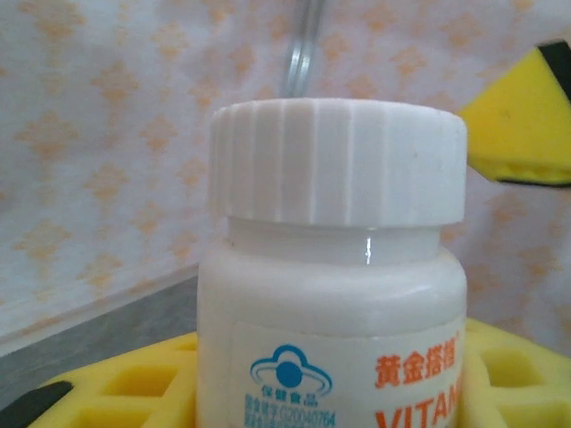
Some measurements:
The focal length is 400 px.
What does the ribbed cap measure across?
1.5 centimeters
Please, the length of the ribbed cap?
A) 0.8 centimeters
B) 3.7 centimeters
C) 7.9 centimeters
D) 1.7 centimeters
B
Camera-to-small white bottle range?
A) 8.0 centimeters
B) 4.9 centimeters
B
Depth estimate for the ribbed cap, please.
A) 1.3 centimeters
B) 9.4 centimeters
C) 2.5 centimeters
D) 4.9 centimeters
D
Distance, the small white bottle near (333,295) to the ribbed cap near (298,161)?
1.7 centimeters
